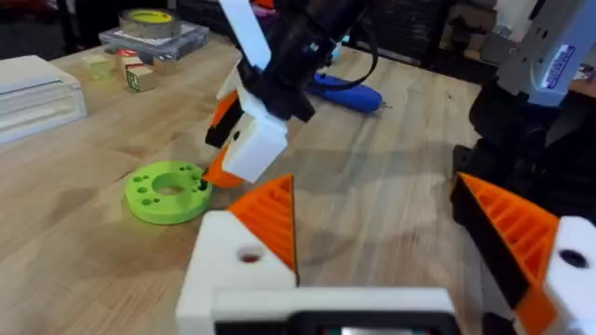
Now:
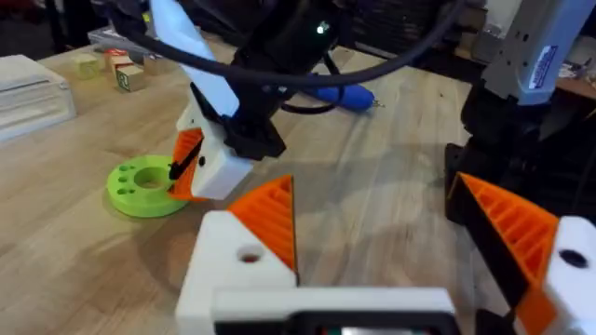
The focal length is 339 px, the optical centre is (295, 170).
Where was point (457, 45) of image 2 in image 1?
[466, 46]
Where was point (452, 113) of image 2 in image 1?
[460, 115]
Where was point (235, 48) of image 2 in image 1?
hidden
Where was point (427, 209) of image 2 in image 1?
[435, 211]
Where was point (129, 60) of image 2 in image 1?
[139, 61]
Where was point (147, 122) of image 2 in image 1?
[156, 122]
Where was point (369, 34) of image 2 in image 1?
[377, 35]
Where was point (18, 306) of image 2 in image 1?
[29, 301]
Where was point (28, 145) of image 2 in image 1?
[40, 144]
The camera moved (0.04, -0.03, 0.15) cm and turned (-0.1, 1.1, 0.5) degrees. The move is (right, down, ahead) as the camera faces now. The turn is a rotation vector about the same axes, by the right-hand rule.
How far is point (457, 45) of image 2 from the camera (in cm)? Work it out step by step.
In image 1: (466, 46)
Lens distortion: small
With the camera's turn undone = (466, 46) rotated by (0.1, -1.1, -0.5) degrees = (457, 45)
Disparity in x = 457 − 457 = 0 px, too small to triangulate
Depth ≈ 161.0 cm
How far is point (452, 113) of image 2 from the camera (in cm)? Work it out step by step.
In image 1: (460, 115)
Lens distortion: small
With the camera's turn undone = (460, 115) rotated by (0.1, -1.1, -0.5) degrees = (452, 113)
Disparity in x = 452 − 452 = 0 px, too small to triangulate
Depth ≈ 69.5 cm
